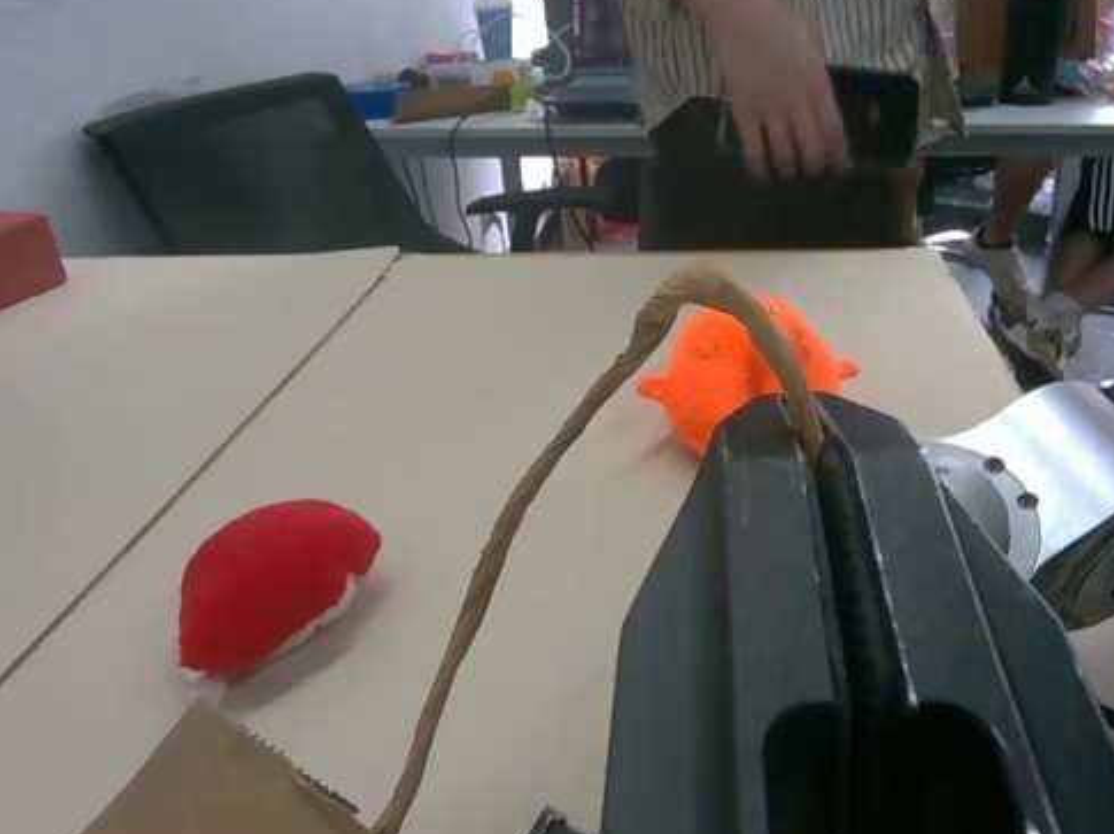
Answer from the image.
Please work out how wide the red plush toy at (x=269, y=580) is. ~5.2 cm
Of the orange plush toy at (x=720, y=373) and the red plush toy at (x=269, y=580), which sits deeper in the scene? the orange plush toy
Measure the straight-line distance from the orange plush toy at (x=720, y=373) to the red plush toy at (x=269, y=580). ~21.5 cm
